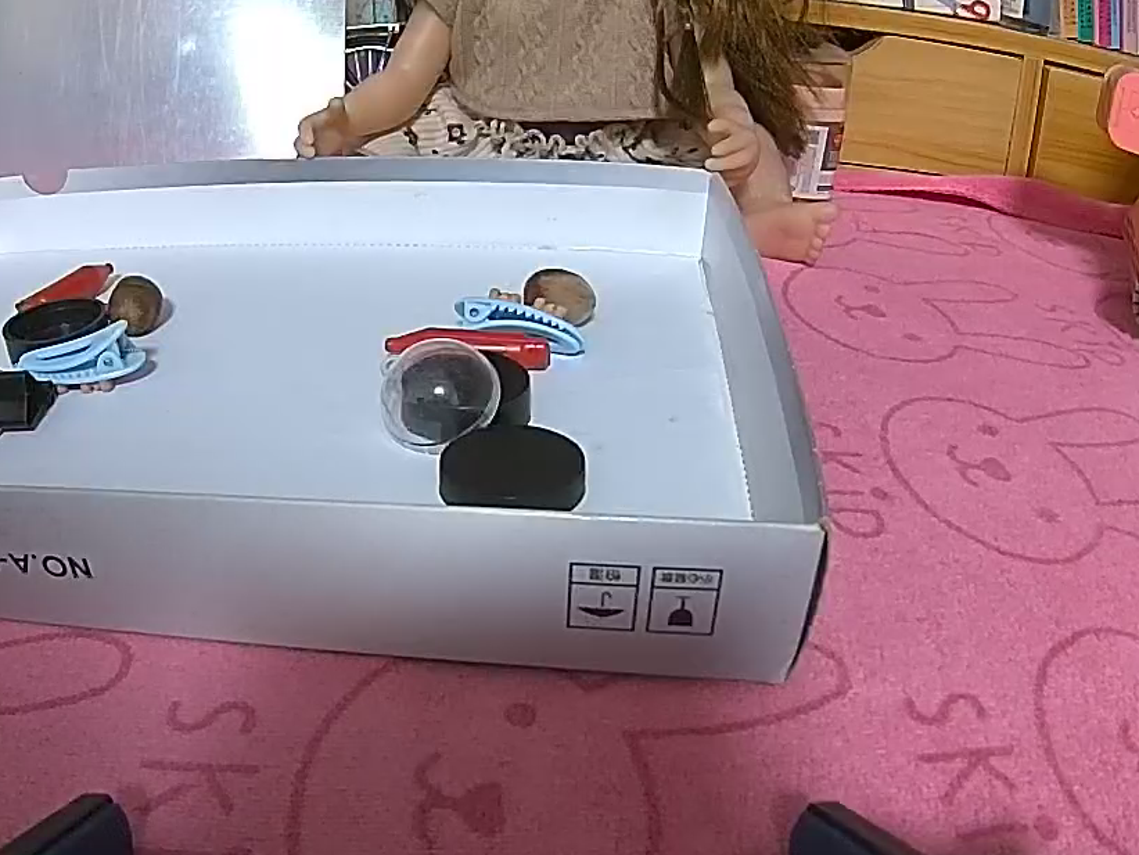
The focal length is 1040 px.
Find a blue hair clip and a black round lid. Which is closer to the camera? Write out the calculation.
Blue hair clip: pixel (475, 312), depth ≈ 29.3 cm
Black round lid: pixel (498, 469), depth ≈ 23.4 cm
Depths: 23.4 < 29.3
Closer to the camera: black round lid
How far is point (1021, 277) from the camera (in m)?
0.370
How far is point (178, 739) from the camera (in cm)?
17.6
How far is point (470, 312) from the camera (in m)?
0.292
